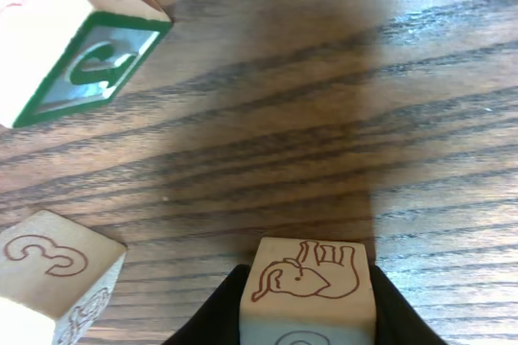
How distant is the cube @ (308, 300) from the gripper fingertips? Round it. ~1 inch.
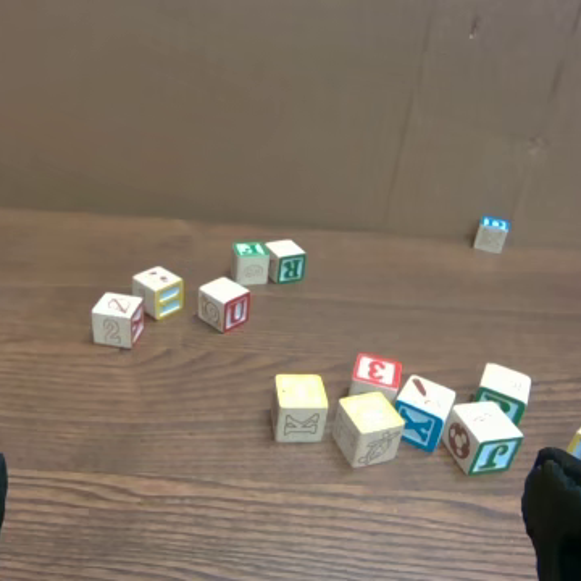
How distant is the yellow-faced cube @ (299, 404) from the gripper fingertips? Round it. ~9 inches.
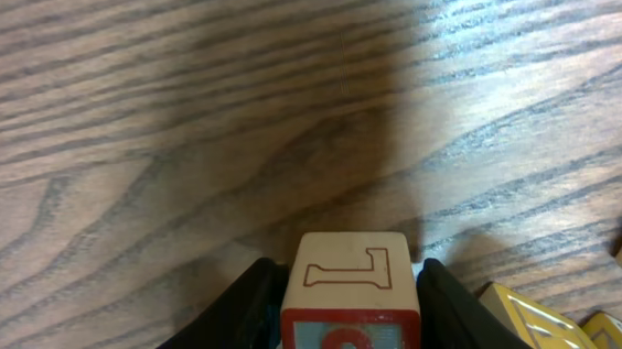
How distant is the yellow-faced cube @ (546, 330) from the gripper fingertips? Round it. ~2 inches.
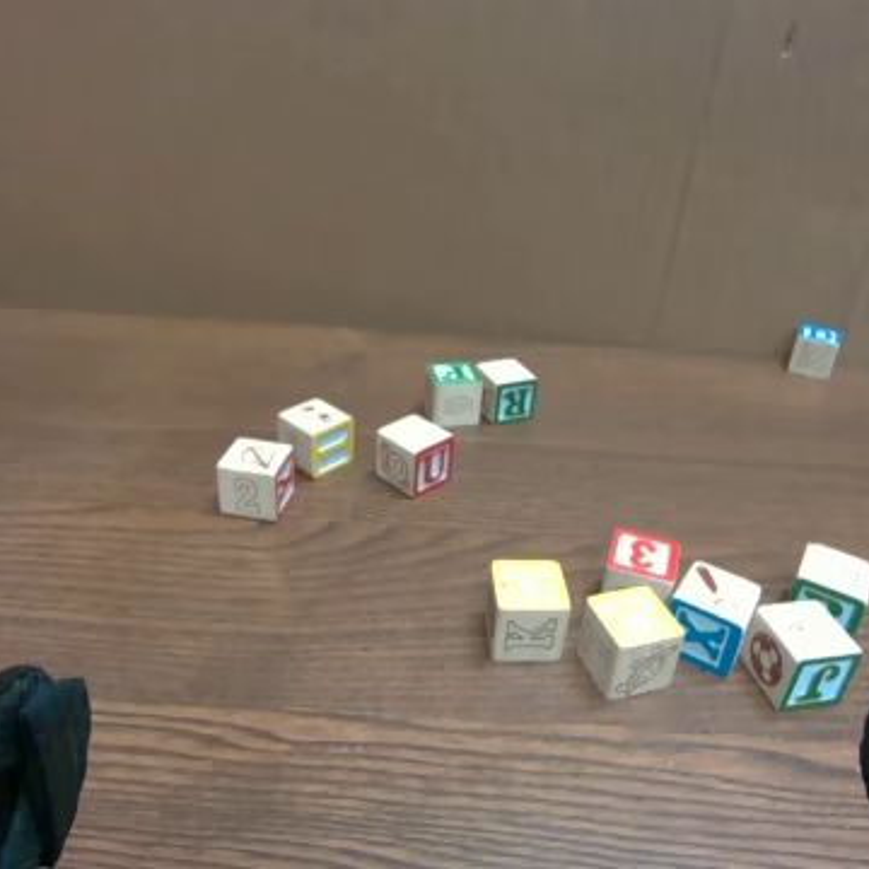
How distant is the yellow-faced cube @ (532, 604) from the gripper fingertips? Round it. ~9 inches.
